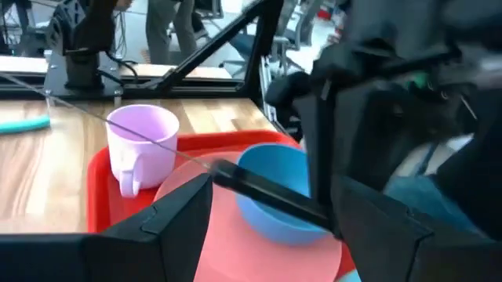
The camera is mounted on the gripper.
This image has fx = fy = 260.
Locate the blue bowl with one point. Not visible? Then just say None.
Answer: (267, 157)
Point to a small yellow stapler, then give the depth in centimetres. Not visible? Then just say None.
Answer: None
